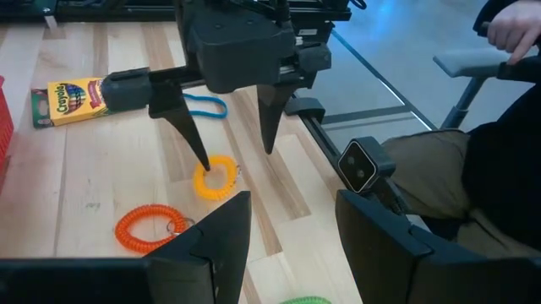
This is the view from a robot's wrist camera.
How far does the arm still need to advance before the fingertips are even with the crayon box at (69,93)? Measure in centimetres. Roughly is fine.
23cm
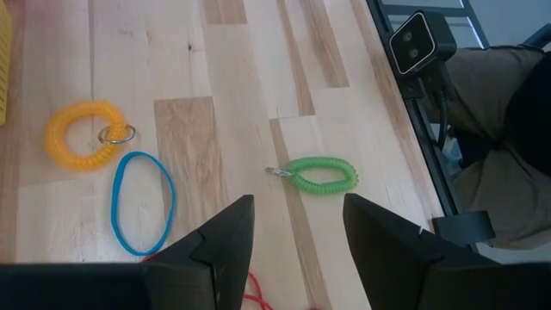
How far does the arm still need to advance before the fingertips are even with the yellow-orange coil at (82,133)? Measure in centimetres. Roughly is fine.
10cm
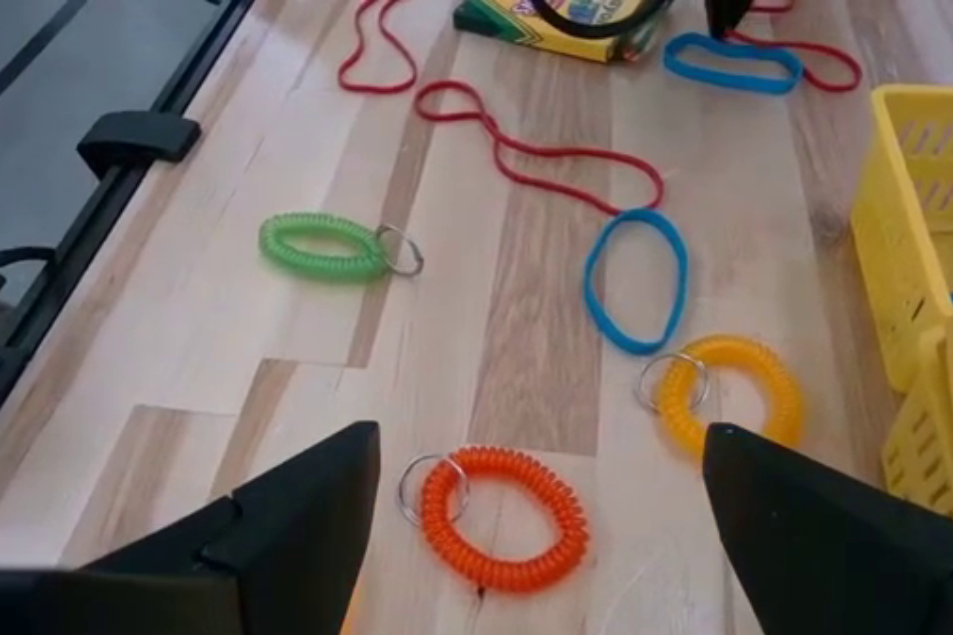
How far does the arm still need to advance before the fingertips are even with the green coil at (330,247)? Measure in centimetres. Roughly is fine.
17cm
